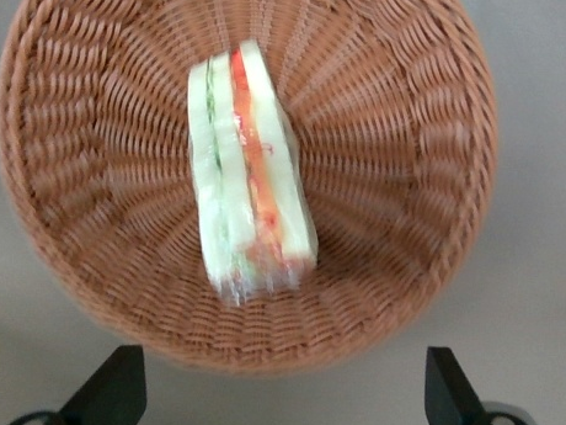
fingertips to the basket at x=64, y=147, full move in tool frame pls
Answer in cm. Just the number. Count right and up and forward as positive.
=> (-15.4, 6.2, 15.6)
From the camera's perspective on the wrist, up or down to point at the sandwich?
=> up
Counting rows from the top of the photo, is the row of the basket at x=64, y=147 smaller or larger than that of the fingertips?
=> smaller
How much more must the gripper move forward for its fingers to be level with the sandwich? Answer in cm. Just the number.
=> 8.2
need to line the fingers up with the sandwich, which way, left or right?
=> left
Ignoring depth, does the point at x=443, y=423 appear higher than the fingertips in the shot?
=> no
